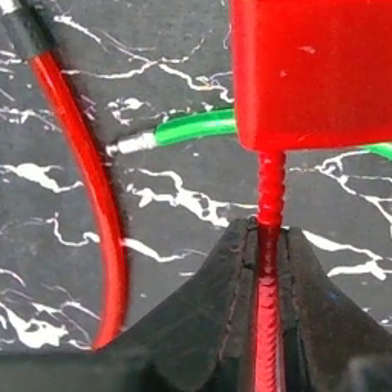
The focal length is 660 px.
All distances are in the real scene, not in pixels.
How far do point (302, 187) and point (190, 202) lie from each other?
67mm

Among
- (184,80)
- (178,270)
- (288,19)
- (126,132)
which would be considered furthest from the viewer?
(178,270)

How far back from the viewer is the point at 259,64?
0.11 meters

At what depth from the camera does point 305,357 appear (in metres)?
0.07

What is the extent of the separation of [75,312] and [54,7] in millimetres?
203

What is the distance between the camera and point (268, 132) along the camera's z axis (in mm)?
116

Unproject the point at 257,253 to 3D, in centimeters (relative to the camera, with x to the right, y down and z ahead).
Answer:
(1.2, 1.1, 12.5)

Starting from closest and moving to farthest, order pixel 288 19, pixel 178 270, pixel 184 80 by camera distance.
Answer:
1. pixel 288 19
2. pixel 184 80
3. pixel 178 270

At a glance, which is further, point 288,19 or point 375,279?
point 375,279

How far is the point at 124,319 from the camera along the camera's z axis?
44.2 cm

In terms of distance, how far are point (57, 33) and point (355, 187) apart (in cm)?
17.8

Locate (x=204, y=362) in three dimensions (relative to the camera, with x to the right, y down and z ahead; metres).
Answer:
(0.001, 0.018, 0.074)

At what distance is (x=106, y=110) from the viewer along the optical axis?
0.37 metres

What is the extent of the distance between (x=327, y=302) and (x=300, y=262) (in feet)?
0.06

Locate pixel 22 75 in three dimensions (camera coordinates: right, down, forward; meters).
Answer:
(-0.095, -0.067, 0.378)

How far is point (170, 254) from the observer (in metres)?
0.41

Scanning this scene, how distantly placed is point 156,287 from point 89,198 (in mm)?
70

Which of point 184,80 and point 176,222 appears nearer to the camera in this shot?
point 184,80

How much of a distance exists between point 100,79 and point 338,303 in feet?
0.95

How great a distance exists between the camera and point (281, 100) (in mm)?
112

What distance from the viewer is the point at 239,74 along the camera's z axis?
0.11m

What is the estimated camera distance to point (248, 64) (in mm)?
110

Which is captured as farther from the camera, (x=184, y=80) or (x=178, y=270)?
(x=178, y=270)
